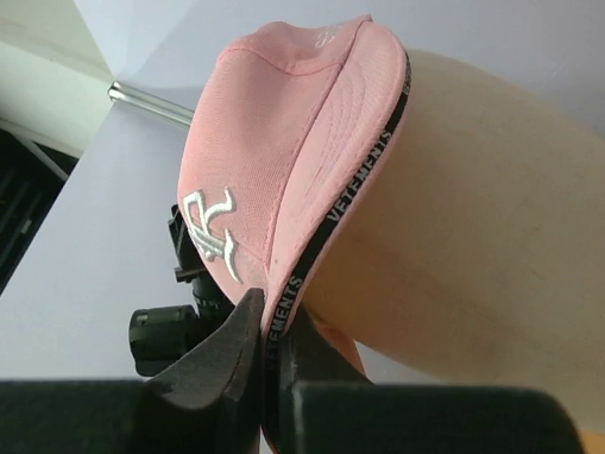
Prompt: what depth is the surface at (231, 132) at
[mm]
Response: 147 millimeters

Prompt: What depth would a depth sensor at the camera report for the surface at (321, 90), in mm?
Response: 130 millimeters

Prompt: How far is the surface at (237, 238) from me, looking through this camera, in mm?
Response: 145 millimeters

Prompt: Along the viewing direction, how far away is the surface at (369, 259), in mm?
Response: 175 millimeters

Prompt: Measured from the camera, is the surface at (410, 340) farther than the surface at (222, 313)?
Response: no

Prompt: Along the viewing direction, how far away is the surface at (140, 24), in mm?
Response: 748 millimeters

